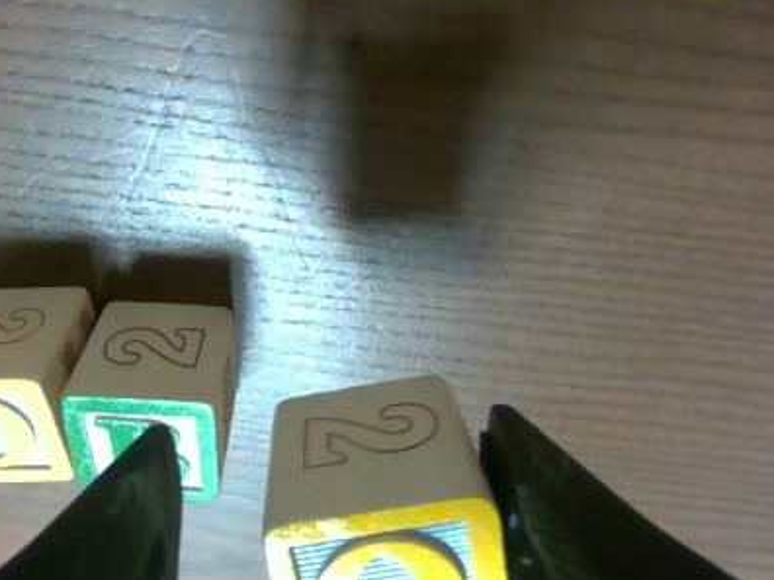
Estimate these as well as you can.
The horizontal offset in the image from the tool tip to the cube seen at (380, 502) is 0.9 cm right.
